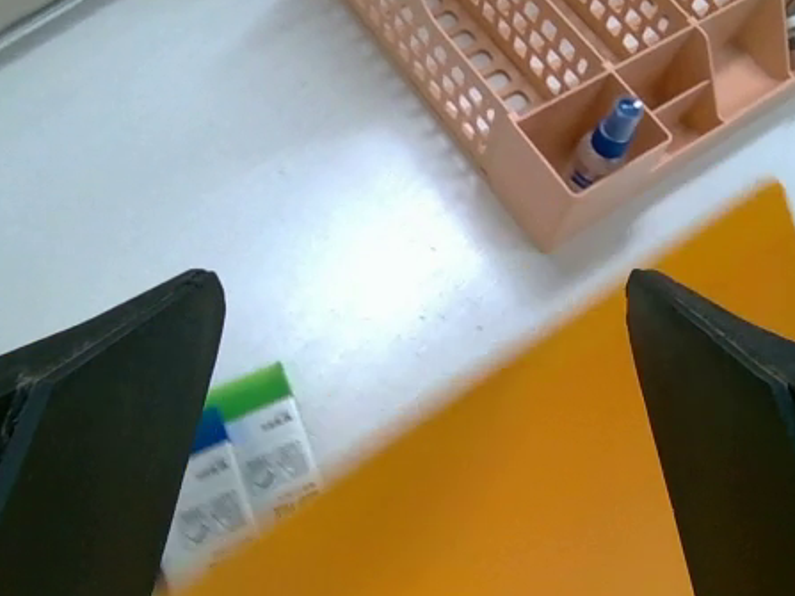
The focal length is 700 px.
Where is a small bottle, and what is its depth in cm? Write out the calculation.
Location: (600, 153)
Edges: (592, 131), (623, 160)
Size in the image = sqrt((623 - 592)^2 + (160 - 131)^2) = 42 px
Real size: about 2.6 cm
Distance = focal length * real size / size in the image = 700 * 2.6 / 42 = 43.3 cm
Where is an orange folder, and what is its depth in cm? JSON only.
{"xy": [518, 507], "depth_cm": 18.1}
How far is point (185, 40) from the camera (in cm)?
54.3
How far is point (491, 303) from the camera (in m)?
0.472
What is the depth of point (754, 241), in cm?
17.5
